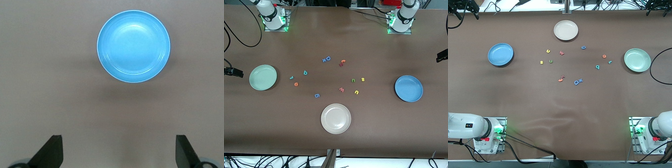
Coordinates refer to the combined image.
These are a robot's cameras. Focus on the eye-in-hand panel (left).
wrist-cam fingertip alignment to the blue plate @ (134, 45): Right: 1.6 cm, up: 8.7 cm
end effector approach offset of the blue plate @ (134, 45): 37.8 cm
